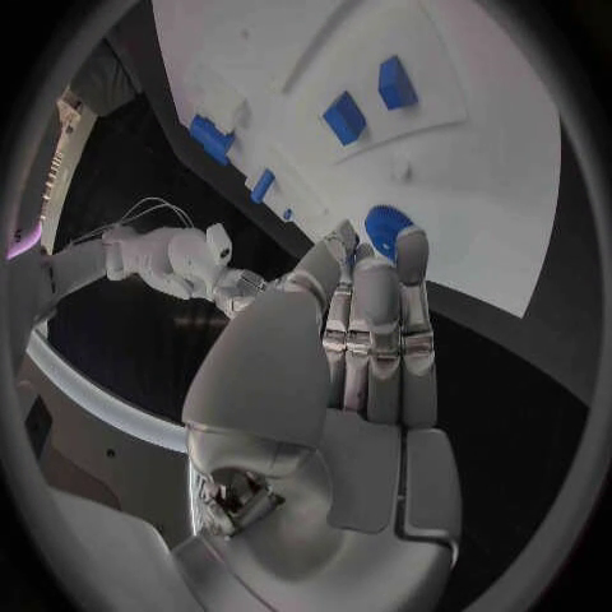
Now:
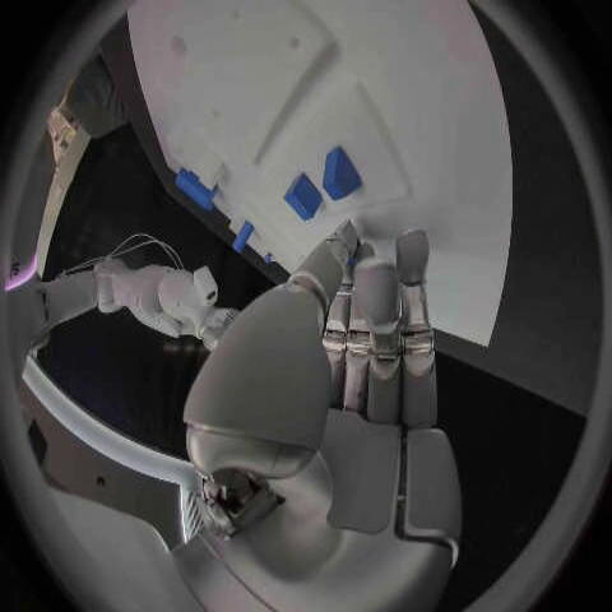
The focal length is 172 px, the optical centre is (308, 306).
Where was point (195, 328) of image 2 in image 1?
[207, 289]
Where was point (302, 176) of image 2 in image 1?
[345, 95]
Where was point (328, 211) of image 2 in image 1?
[370, 140]
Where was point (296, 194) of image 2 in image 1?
[337, 112]
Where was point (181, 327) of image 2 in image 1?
[192, 288]
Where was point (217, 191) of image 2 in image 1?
[234, 140]
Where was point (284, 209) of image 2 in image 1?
[314, 147]
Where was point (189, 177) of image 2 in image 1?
[204, 125]
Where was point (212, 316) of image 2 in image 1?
[225, 277]
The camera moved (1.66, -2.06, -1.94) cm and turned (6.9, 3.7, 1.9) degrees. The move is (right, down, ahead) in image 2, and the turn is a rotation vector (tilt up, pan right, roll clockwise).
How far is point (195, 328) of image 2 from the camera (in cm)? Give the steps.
Match in image 1: (207, 289)
Lens distortion: too large to triangulate
Depth ~ 29.1 cm
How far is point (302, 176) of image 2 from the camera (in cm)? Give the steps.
Match in image 1: (345, 95)
Lens distortion: too large to triangulate
Depth ~ 10.0 cm
